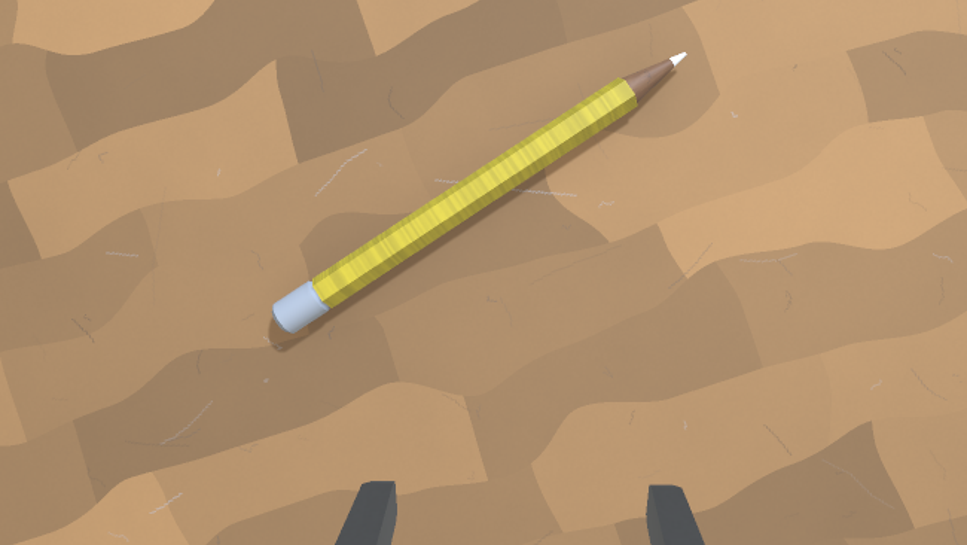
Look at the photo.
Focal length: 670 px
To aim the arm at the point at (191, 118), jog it 8 centimetres to the left and 4 centimetres up.
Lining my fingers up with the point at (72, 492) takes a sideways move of 11 centimetres to the left.
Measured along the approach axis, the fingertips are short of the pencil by 7 centimetres.
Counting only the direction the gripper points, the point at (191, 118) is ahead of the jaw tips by 8 centimetres.
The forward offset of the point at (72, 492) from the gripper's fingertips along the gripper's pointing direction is 4 centimetres.
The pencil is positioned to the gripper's left.
